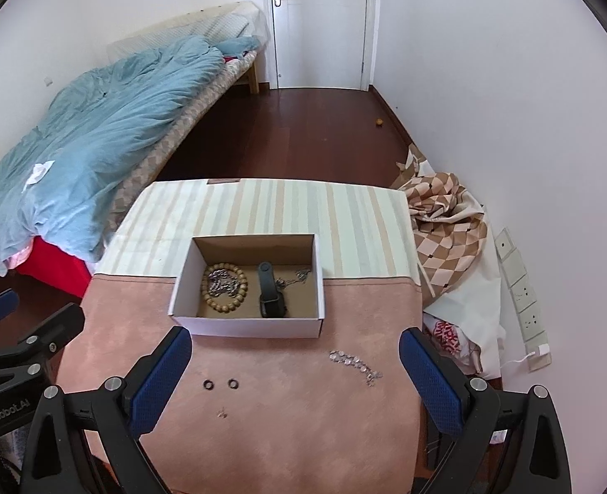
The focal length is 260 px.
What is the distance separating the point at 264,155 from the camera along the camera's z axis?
137.3 centimetres

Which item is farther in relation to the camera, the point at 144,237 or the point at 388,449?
the point at 144,237

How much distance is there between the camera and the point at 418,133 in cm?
127.2

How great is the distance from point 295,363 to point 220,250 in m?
0.191

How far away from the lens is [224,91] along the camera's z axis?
1.148 metres

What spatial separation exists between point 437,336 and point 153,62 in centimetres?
222.0

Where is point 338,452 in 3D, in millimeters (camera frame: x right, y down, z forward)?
(44, 243, 232)

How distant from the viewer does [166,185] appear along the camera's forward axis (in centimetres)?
52.6

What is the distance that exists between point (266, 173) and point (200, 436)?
47.31 inches

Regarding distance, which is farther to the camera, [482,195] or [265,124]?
[265,124]

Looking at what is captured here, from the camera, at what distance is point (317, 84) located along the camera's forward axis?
2101 mm

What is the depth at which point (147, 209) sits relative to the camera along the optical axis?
0.479 metres

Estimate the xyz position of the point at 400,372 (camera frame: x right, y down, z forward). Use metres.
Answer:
(0.130, 0.164, 0.293)

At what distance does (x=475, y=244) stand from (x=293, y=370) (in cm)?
65.7

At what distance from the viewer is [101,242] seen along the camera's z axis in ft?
1.490

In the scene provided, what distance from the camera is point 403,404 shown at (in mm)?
265

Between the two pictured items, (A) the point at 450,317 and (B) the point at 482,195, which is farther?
(B) the point at 482,195

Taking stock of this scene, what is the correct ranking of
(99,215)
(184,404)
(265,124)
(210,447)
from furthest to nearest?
1. (265,124)
2. (99,215)
3. (184,404)
4. (210,447)

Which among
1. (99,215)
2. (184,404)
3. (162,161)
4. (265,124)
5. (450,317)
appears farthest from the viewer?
(265,124)

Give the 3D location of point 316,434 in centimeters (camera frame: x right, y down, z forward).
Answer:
(1.8, 22.3, 24.8)

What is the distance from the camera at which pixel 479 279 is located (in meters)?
0.670

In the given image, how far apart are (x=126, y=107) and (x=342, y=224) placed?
784 millimetres

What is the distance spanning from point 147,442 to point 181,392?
0.324 ft
